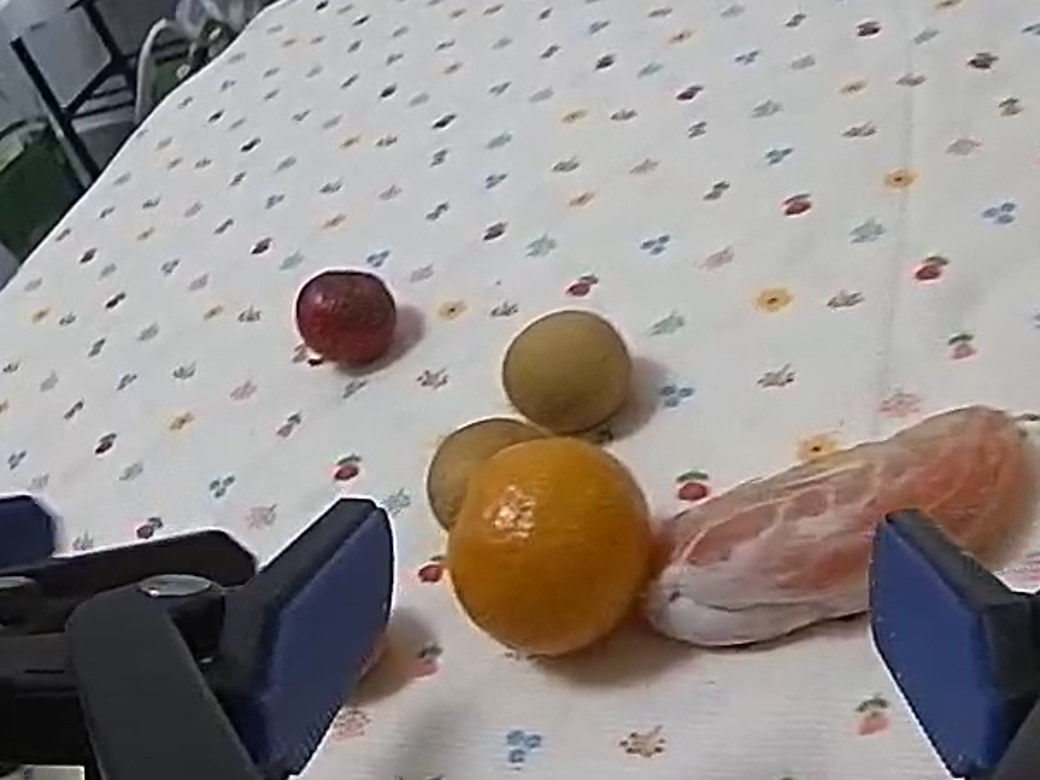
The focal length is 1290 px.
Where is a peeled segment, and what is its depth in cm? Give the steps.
Location: (766, 556)
Edge pixels: (643, 606), (1030, 466)
Span in the image = √((1030 - 643)² + (606 - 466)²) = 412 px
Real span ≈ 7.1 cm
Depth = focal length × real span / span in the image = 1290 × 7.1 / 412 = 22.2 cm
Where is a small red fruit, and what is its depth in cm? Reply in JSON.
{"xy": [345, 314], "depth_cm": 31.6}
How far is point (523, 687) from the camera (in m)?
0.225
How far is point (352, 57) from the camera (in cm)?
49.4
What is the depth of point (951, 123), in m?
0.322
